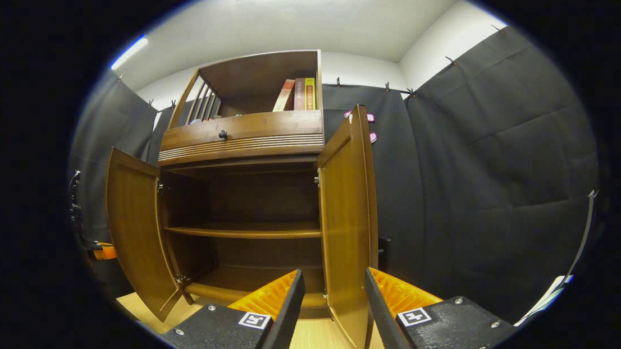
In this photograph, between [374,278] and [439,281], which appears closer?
[374,278]

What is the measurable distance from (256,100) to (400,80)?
203.1 cm

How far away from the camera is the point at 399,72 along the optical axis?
6.410 feet

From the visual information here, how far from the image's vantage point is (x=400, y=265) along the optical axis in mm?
885

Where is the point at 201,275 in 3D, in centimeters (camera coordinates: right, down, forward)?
(-49.8, 48.1, 56.4)

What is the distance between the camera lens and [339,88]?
1.193m

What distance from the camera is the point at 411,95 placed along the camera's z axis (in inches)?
46.41

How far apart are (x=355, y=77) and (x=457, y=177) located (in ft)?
5.955

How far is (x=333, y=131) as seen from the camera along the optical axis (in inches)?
42.24

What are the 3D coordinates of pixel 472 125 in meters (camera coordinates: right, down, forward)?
(0.810, -0.308, 0.607)

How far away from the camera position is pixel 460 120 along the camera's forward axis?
2.269 ft

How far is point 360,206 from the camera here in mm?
202

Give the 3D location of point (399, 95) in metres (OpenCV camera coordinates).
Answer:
(0.680, -0.727, 1.174)

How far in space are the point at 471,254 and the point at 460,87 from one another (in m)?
1.035

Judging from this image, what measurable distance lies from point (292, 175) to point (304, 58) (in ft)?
2.077

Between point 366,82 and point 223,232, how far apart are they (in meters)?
2.223

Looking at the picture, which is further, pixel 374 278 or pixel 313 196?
pixel 313 196

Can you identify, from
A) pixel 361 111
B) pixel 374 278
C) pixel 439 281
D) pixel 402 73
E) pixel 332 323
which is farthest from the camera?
pixel 402 73

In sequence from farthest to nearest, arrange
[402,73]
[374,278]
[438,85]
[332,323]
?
[402,73] > [438,85] > [332,323] > [374,278]

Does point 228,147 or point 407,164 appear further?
point 407,164

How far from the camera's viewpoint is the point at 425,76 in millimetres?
1469

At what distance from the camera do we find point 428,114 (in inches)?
39.16

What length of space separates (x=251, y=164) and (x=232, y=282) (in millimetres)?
545
